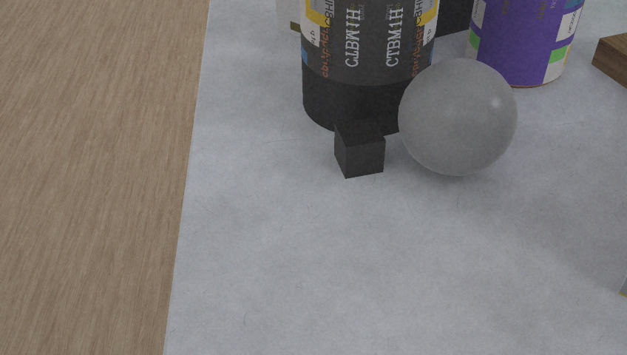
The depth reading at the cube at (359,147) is 340 mm.
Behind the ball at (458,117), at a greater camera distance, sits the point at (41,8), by 2330 mm.
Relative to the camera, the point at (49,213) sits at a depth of 1629 mm.
